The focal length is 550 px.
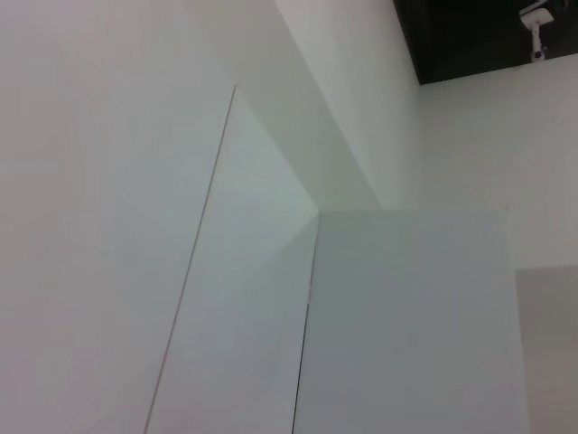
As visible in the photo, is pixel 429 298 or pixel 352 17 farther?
pixel 352 17

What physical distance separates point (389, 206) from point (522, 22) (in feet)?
3.916

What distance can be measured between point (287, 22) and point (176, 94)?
1.673 feet

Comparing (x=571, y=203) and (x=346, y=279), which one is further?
(x=571, y=203)

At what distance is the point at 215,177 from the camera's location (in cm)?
78.4

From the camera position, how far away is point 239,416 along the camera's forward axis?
80.5cm

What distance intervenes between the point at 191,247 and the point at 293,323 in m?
0.367

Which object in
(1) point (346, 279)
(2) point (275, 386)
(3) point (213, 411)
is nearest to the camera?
(3) point (213, 411)

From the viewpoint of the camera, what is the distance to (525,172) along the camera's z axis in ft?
6.946

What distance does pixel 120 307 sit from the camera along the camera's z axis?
582 mm

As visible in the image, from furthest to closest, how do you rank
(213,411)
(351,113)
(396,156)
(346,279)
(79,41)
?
(396,156) → (351,113) → (346,279) → (213,411) → (79,41)

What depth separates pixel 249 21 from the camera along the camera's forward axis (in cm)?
94.9

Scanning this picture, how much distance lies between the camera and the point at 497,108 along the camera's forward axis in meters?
2.334

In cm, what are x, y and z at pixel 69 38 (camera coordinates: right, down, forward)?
(-20.9, -17.7, 54.3)

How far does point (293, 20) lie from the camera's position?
117.5 centimetres

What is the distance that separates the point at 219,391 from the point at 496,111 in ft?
6.468

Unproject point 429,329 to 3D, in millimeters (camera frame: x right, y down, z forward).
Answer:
(262, 197, 989)

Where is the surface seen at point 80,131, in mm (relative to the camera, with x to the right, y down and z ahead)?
(-200, -87, 548)

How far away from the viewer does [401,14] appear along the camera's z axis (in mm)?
2269

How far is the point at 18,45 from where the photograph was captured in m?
0.487

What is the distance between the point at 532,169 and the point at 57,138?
1.974 m

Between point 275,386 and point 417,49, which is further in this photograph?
point 417,49

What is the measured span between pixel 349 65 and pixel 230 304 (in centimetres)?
95.8
